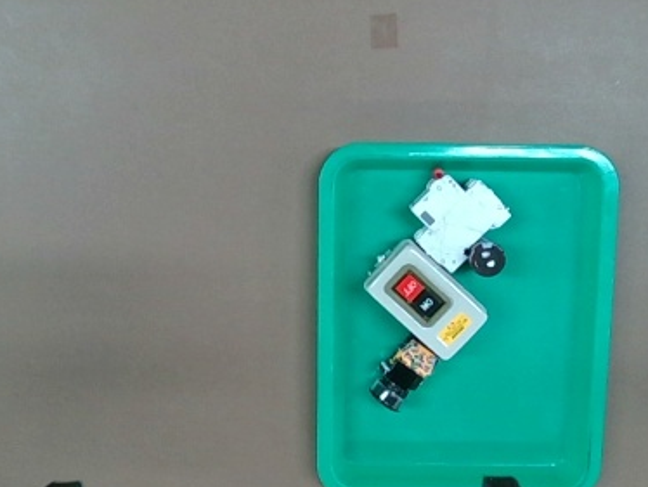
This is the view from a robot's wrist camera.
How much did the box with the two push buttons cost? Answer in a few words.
The photo can't show that.

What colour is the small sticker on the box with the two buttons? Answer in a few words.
Yellow with dark markings.

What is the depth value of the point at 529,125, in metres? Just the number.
0.600

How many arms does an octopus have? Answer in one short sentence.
An octopus has eight arms.

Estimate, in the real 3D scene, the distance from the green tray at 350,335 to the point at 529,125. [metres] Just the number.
0.250

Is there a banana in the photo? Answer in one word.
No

